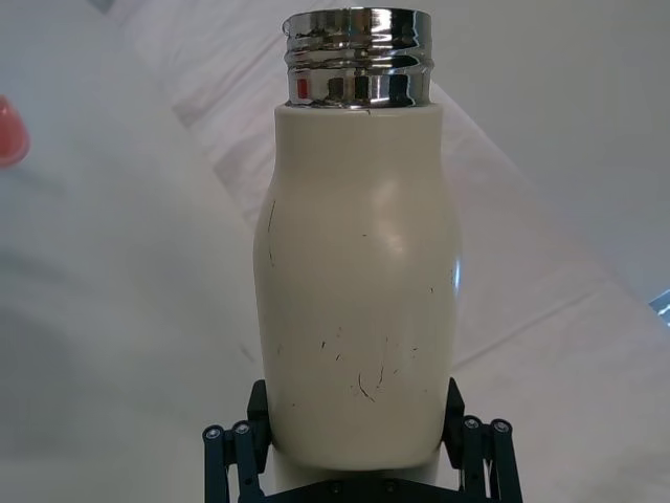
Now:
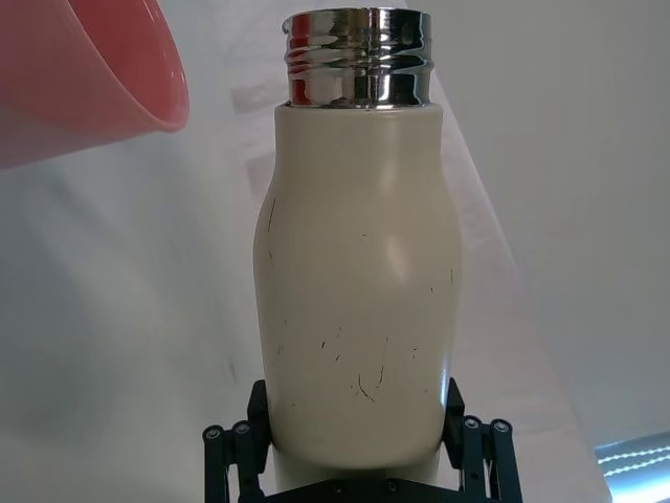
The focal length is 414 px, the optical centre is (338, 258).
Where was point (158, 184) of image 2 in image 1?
[110, 218]
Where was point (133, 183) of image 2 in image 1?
[80, 226]
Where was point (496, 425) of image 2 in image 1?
on the gripper
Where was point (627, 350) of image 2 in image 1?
[653, 188]
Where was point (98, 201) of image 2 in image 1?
[45, 252]
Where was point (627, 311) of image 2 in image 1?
[638, 149]
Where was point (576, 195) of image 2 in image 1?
[538, 55]
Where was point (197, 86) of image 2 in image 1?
[130, 116]
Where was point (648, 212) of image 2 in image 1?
[622, 37]
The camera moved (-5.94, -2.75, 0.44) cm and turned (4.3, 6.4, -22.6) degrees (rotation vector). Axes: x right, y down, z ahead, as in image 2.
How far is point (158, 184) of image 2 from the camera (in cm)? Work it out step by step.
Match in image 1: (110, 218)
Lens distortion: small
Corrected for the turn = (110, 218) rotated by (-4.3, -6.4, 22.6) degrees = (80, 148)
Parallax in x = 80 - 158 = -78 px
Pixels from centre = 80 - 338 = -258 px
Depth = (focal length * move right - pixels from centre * move ahead) / parallax = (414 * (-5.94) - (-258) * 0.44) / (-78) = (-2459.16 - (-113.52)) / (-78) = -2345.64 / (-78) = 30.1 cm
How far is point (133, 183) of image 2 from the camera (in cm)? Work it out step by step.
Match in image 1: (80, 226)
Lens distortion: small
Corrected for the turn = (80, 226) rotated by (-4.3, -6.4, 22.6) degrees = (45, 143)
Parallax in x = 45 - 133 = -88 px
Pixels from centre = 45 - 338 = -293 px
Depth = (focal length * move right - pixels from centre * move ahead) / parallax = (414 * (-5.94) - (-293) * 0.44) / (-88) = (-2459.16 - (-128.92)) / (-88) = -2330.24 / (-88) = 26.5 cm
